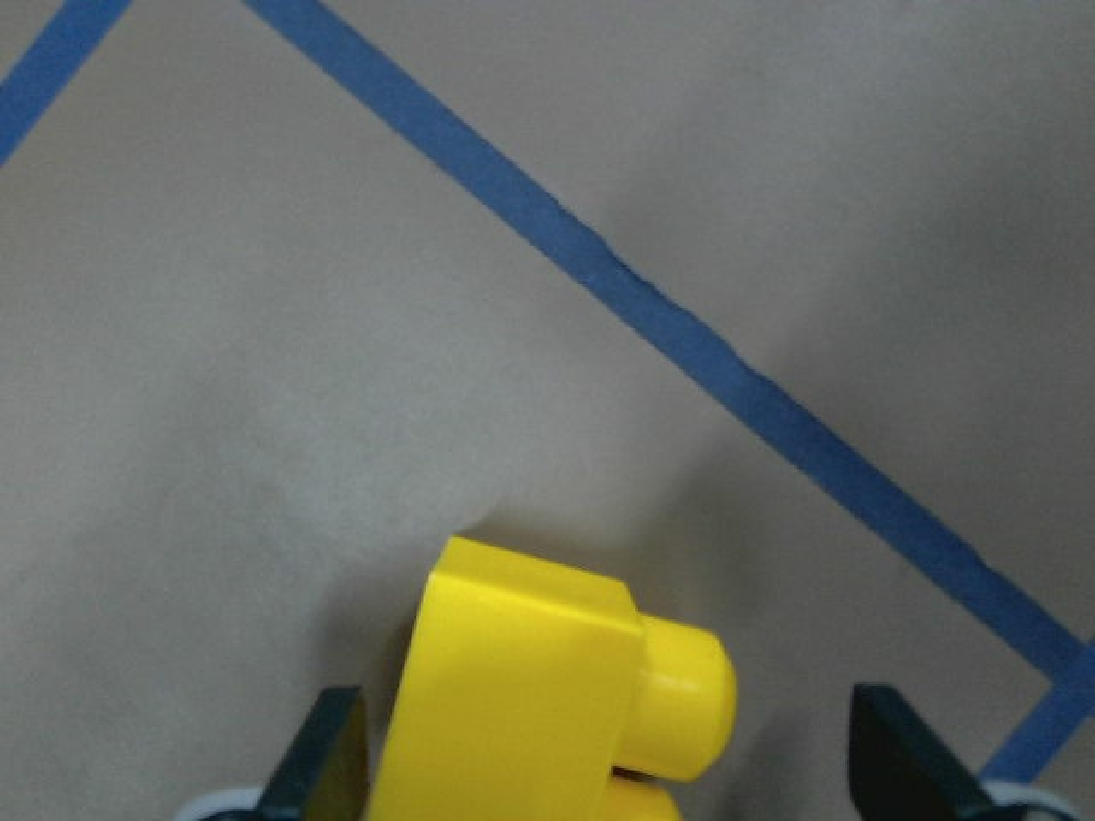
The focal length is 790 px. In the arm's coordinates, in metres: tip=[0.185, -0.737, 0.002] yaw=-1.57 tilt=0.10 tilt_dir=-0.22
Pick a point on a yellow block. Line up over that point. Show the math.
Yellow block: pixel (541, 685)
Where the gripper would land: (613, 698)
Gap right in the image ≈ -0.014 m
Gap up in the image ≈ 0.014 m
Image right, in the arm's axes = (cos(yaw), sin(yaw)) = (cos(-1.57), sin(-1.57)) = (0.001, -1.000)
Image up, in the arm's axes = (-sin(yaw), cos(yaw)) = (1.000, 0.001)
Move = gap right * image right + gap up * image up = -0.014 * (0.001, -1.000) + 0.014 * (1.000, 0.001) = (0.014, 0.014) m
Target = tip + move = (0.185, -0.737) + (0.014, 0.014) = (0.199, -0.723) m
Length of the move = sqrt(0.014^2 + 0.014^2) = 0.01980 m
Already lined up (within 0.02 m)? 0.01980 < 0.02, so yes
